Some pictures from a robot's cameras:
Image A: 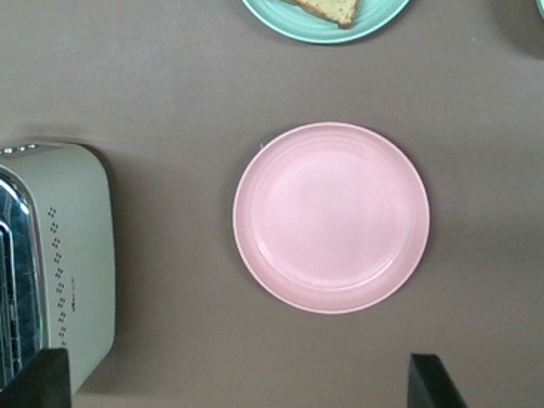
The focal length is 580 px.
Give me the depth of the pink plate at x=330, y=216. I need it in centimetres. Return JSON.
{"value_cm": 60.7}

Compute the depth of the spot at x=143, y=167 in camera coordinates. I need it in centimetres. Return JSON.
{"value_cm": 61.6}

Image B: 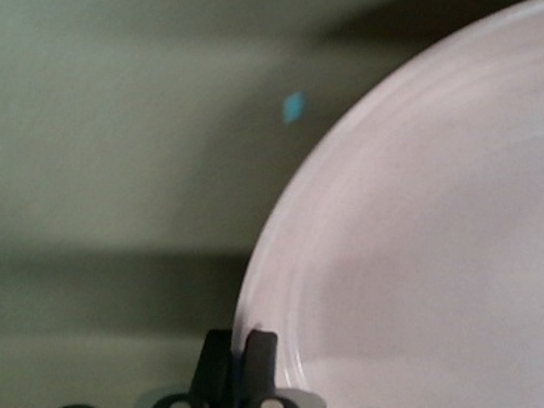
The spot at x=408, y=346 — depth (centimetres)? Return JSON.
{"value_cm": 18.6}

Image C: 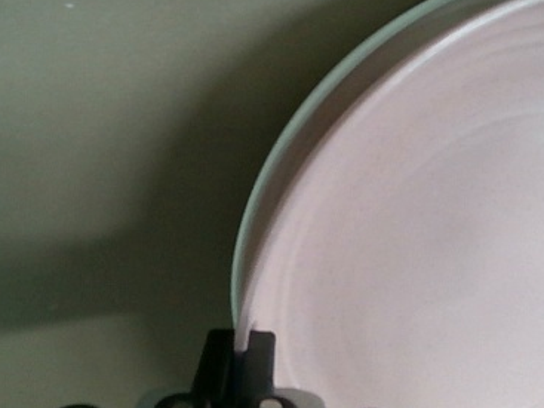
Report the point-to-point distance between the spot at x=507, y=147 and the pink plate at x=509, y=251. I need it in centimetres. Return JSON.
{"value_cm": 4.0}

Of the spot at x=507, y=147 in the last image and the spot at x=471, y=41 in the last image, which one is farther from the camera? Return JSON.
{"value": "spot at x=507, y=147 in the last image"}

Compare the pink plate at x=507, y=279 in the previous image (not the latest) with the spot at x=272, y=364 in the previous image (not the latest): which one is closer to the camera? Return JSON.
{"value": "spot at x=272, y=364 in the previous image (not the latest)"}

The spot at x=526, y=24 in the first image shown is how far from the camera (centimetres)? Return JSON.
{"value_cm": 55.1}

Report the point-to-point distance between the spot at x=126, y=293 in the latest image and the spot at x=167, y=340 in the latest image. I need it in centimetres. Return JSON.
{"value_cm": 2.6}

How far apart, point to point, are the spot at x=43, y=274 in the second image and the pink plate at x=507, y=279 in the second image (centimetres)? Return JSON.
{"value_cm": 14.0}

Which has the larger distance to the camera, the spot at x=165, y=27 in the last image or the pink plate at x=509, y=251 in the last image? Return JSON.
{"value": "pink plate at x=509, y=251 in the last image"}

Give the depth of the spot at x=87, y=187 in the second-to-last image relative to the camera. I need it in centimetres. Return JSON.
{"value_cm": 15.9}

